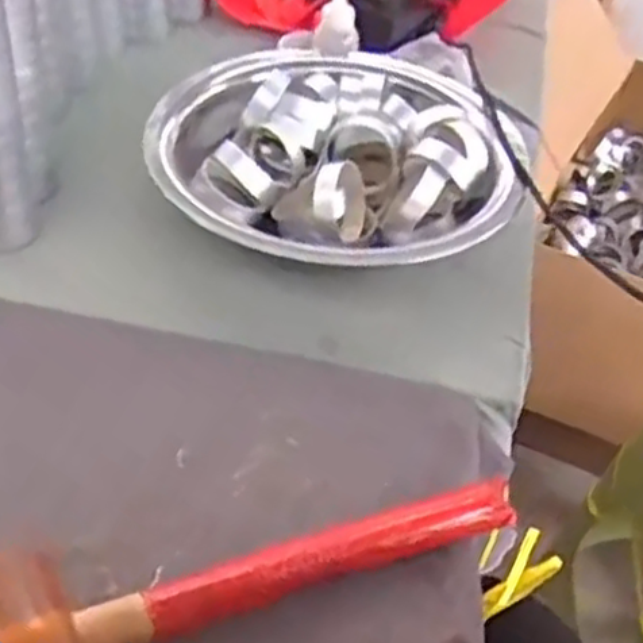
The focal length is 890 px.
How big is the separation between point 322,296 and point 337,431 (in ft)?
0.557

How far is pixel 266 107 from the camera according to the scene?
75.7cm

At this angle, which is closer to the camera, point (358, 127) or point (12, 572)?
point (12, 572)

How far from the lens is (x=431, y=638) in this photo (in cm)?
50.7

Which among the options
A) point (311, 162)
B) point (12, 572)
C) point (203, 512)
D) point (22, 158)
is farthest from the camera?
point (311, 162)

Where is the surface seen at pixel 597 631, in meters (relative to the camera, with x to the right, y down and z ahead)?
(0.397, 0.445, 1.253)

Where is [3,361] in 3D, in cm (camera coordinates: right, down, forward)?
(-22.0, 2.8, 61.4)

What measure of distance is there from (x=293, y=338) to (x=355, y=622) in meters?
0.306

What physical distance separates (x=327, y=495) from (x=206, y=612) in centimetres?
14.1

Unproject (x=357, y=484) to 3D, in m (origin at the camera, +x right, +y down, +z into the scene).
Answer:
(0.024, 0.108, 0.586)

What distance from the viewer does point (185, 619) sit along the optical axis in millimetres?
453

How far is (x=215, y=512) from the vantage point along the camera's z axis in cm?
56.1

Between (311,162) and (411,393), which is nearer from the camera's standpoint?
(411,393)

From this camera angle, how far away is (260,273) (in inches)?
30.67

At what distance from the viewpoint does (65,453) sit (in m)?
0.579

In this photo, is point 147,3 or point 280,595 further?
point 147,3

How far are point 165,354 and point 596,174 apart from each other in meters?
1.153

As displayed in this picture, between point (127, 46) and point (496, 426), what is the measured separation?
55.3 cm

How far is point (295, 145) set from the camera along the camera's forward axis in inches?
30.32

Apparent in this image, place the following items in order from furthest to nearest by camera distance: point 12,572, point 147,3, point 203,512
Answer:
1. point 147,3
2. point 203,512
3. point 12,572

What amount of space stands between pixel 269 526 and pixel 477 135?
36.4 centimetres

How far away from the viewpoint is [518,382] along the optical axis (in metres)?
0.689

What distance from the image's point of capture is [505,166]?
27.87 inches
